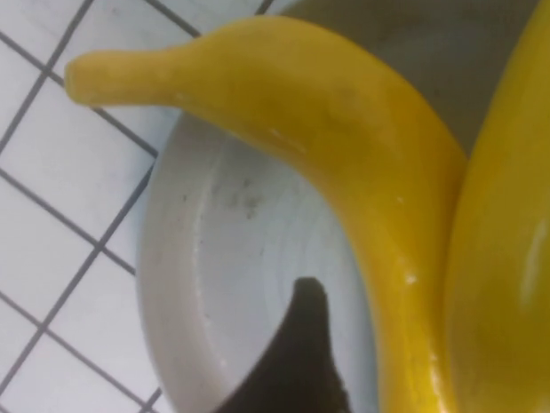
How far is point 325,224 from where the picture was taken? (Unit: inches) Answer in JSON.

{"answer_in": 6.9}

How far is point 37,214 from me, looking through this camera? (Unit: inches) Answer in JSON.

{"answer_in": 7.5}

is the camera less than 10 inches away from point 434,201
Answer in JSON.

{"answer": true}

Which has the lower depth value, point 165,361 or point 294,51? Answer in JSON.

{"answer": "point 294,51"}

